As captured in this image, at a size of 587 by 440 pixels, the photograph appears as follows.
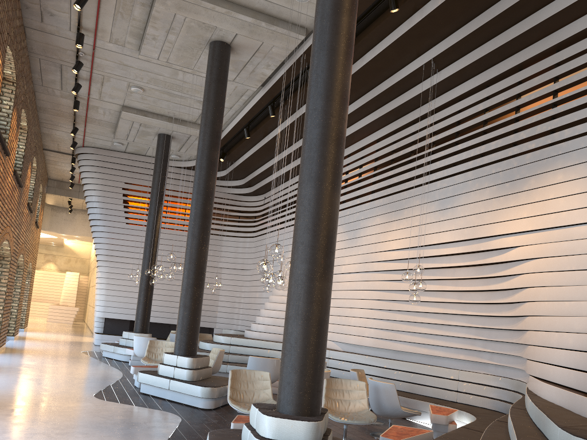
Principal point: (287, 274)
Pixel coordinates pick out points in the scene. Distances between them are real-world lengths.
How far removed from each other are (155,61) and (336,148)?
261 inches

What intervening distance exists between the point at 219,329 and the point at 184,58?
30.0 ft

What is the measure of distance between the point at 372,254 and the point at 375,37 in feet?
12.5

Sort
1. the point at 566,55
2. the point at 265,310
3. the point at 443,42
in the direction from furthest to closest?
the point at 265,310 > the point at 443,42 > the point at 566,55

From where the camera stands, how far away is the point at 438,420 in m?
6.90

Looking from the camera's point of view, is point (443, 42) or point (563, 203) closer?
point (563, 203)

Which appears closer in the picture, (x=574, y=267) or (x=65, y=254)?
(x=574, y=267)

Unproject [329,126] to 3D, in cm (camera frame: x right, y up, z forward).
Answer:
(36, 124, 425)

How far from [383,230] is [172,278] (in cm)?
408

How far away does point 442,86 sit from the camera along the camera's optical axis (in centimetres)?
813

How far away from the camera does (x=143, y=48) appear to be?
9044mm

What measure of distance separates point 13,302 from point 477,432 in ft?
46.2

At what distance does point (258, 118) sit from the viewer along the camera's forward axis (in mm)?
11972

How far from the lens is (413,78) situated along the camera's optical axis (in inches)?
328

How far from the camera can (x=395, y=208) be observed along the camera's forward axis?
9199 mm

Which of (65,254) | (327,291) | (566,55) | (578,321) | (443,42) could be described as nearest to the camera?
(327,291)

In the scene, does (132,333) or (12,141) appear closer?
(12,141)

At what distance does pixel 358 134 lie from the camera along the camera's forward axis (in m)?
10.5

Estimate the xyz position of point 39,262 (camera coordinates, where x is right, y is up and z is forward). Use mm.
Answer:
(-16576, 838, 33732)

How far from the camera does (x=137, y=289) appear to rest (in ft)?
53.1

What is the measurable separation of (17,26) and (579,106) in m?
8.53

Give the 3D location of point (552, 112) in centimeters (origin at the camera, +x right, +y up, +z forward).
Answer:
(332, 204, 633)

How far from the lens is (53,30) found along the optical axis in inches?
354
